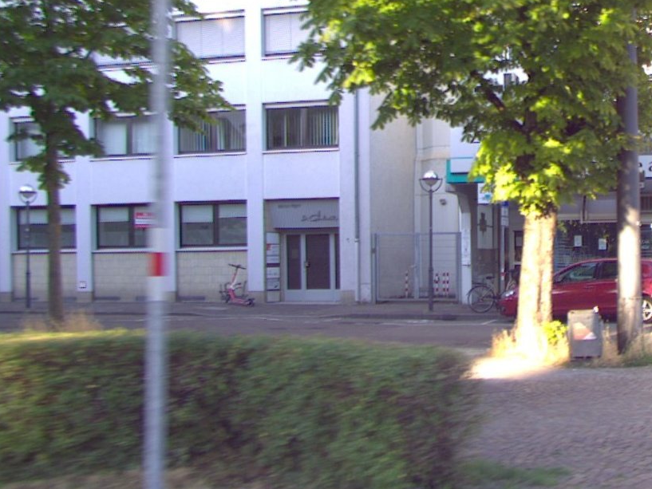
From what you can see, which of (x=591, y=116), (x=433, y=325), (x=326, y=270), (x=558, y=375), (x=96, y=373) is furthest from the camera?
(x=326, y=270)

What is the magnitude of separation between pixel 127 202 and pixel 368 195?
8.54 metres

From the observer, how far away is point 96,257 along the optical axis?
28.6 m

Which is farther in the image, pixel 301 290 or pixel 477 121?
pixel 301 290

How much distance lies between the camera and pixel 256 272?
2609cm

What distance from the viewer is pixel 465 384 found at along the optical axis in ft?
28.6

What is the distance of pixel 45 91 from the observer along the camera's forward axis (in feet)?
42.6

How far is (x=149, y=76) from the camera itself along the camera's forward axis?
585 inches

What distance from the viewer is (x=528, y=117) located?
1016cm

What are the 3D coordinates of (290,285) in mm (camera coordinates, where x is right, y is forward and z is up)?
(-1033, 26609, -1293)

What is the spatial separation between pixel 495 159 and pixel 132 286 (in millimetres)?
19111

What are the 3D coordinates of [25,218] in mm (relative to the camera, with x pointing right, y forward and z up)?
(-10079, 30053, 826)

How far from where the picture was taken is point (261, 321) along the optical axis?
19947 mm

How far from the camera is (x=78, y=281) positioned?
94.3ft

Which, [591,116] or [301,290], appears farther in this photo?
[301,290]

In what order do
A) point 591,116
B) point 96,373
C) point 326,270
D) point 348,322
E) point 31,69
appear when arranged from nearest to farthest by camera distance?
1. point 96,373
2. point 591,116
3. point 31,69
4. point 348,322
5. point 326,270

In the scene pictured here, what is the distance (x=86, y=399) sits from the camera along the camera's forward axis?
513 cm

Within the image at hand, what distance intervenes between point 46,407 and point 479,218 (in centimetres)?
2360

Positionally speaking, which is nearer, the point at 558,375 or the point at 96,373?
the point at 96,373

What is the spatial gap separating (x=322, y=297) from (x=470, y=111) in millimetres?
15264

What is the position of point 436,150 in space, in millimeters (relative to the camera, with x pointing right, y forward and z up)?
(3962, 27947, 3211)

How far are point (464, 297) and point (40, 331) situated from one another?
12.4 meters

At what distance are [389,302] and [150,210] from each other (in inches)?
353
